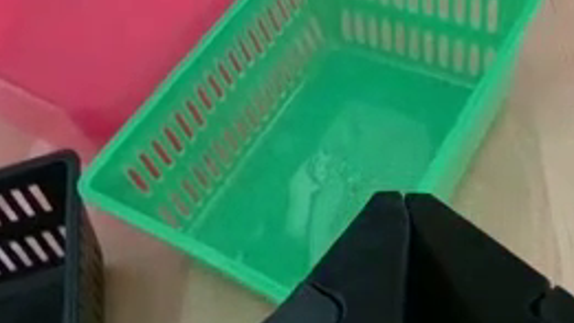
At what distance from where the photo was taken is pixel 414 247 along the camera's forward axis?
0.09 meters

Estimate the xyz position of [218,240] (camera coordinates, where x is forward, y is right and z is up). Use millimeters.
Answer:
(290, -27, -31)

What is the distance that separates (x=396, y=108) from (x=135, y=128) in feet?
0.37

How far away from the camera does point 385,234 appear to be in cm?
9.0

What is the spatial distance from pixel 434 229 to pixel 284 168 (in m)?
0.21

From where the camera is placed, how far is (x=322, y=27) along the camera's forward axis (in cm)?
32.8

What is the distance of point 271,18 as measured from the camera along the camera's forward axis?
11.89 inches

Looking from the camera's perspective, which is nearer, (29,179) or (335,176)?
(29,179)

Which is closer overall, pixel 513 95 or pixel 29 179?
pixel 29 179

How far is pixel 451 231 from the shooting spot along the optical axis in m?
0.09

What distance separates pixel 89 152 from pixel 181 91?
0.164ft

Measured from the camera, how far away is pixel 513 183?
0.901ft

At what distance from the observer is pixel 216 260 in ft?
0.72

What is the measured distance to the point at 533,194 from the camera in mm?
269

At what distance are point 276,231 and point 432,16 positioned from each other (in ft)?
0.36

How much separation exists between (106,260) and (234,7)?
0.382 feet

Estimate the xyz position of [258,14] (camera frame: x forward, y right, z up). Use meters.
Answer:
(0.295, -0.012, 0.062)

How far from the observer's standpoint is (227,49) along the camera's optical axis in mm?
287

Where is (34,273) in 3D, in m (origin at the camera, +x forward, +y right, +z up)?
(0.300, -0.103, -0.045)
